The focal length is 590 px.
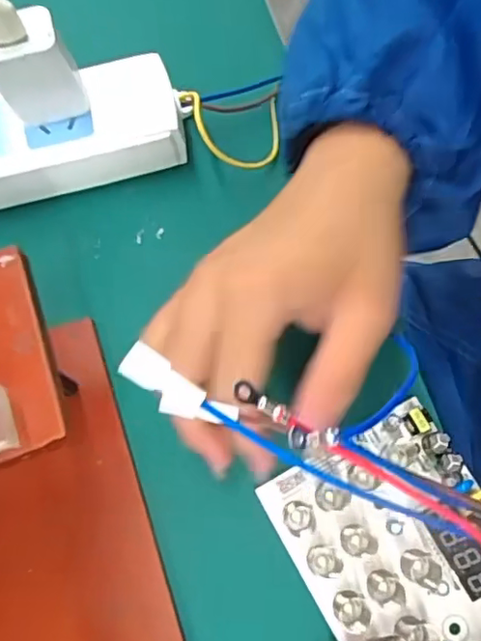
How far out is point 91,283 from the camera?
1.016ft

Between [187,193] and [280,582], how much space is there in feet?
0.663

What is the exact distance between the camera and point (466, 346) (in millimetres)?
428

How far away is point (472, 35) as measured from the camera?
0.246 metres

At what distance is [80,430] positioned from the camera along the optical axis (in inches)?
11.14

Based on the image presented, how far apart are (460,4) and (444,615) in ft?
0.848

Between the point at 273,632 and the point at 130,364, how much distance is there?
168 mm

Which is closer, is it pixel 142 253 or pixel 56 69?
pixel 56 69

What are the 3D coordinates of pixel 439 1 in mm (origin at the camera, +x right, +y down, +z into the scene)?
(81, -129, 244)

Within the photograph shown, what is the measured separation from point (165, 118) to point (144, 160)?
0.025 metres

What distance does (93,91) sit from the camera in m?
0.307

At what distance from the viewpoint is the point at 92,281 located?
0.310 meters

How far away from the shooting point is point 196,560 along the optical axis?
26.2 cm

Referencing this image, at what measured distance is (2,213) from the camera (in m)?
0.322

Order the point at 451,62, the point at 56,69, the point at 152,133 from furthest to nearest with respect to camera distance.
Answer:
the point at 152,133 > the point at 56,69 > the point at 451,62

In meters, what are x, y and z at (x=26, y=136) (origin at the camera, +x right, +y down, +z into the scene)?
(-0.106, -0.091, 0.305)

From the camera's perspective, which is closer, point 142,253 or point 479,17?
point 479,17

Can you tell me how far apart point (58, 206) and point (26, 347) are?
0.143 meters

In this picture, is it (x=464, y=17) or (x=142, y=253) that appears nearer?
(x=464, y=17)

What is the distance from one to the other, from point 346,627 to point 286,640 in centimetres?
2.7

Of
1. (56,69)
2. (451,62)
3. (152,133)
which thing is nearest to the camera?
(451,62)

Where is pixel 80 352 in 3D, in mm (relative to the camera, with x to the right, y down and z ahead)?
(-78, 17, 294)

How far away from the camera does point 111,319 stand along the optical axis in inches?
11.96
